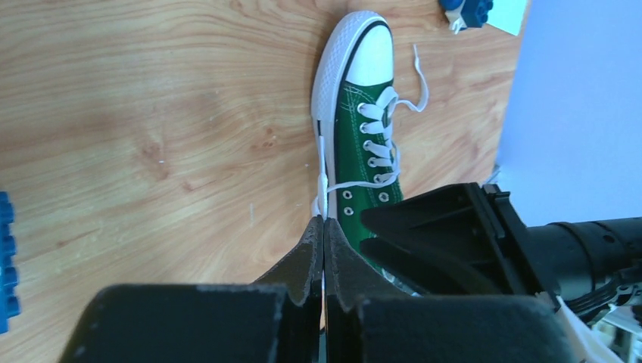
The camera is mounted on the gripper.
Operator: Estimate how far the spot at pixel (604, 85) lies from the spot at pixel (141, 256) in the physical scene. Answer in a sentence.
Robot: It's about 0.882 meters.
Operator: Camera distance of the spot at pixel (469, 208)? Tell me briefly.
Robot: Close to 0.215 meters.
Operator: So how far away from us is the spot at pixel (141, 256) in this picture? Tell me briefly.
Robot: Somewhere near 0.219 meters.
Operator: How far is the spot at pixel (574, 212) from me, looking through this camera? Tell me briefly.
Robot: Close to 0.808 meters.
